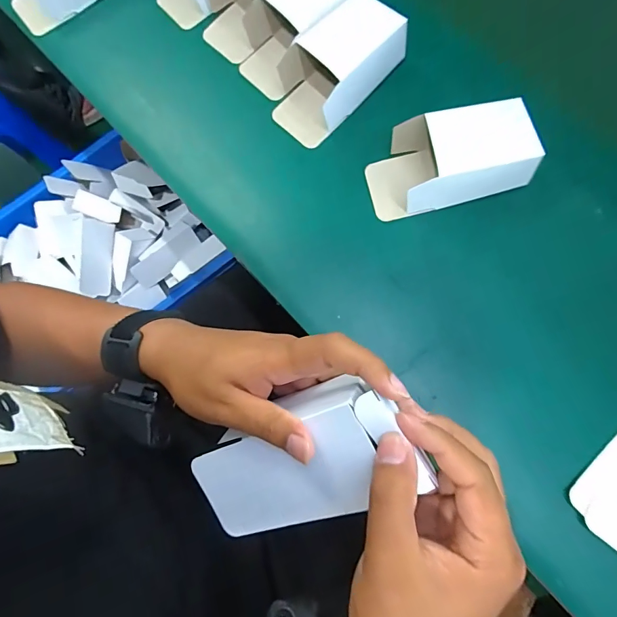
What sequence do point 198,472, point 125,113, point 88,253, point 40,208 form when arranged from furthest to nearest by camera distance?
point 40,208
point 88,253
point 125,113
point 198,472

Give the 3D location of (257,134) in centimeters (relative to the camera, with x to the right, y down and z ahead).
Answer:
(-5.4, -18.3, 41.4)

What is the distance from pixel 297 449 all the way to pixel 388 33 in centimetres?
38.9

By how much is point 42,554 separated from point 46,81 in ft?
4.442

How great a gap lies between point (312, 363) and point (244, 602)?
20.3 cm

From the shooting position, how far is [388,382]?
196mm

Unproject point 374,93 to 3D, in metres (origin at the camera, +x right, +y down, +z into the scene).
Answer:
(0.069, -0.224, 0.409)

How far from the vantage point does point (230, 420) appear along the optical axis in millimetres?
232

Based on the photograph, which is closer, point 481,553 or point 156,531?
point 481,553

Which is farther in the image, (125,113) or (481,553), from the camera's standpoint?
(125,113)

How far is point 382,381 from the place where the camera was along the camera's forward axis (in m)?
0.196

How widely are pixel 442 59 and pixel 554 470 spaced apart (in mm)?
508

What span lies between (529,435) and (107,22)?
2.076 ft

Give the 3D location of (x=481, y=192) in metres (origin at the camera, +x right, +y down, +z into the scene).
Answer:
(0.162, -0.109, 0.369)

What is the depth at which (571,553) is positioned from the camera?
30.9 cm

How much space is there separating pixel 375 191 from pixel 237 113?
17.2 centimetres

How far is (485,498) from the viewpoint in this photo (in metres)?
0.184

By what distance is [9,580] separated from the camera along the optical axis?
0.182 metres

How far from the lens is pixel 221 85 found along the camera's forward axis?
43.0 cm

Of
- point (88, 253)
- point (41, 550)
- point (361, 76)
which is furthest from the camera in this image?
point (88, 253)

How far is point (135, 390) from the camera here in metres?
0.286

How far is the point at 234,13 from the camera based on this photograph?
1.442 feet

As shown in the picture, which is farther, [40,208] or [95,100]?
[40,208]
